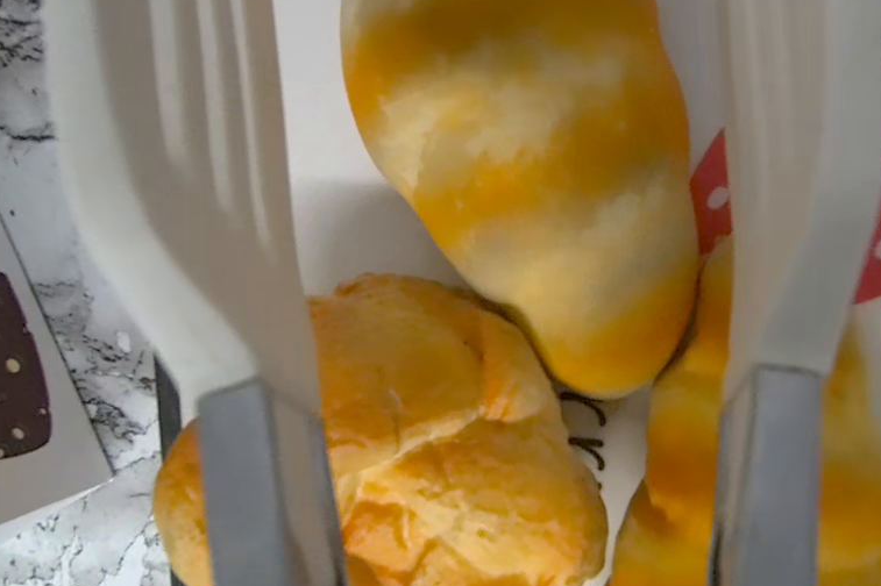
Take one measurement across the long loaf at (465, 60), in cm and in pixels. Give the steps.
Physical size ~ 5.9 cm
Edges: (348, 94), (657, 5)
Size in the image = sqrt((657 - 348)**2 + (94 - 5)**2) = 322 px
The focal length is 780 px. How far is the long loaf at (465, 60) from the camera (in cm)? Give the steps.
Depth = focal length * physical size / size in the image = 780 * 5.9 / 322 = 14.3 cm
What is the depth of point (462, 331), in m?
0.151
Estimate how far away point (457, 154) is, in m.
0.140
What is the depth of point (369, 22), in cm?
14.2
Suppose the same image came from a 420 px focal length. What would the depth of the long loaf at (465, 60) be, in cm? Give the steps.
Depth = focal length * physical size / size in the image = 420 * 5.9 / 322 = 7.7 cm
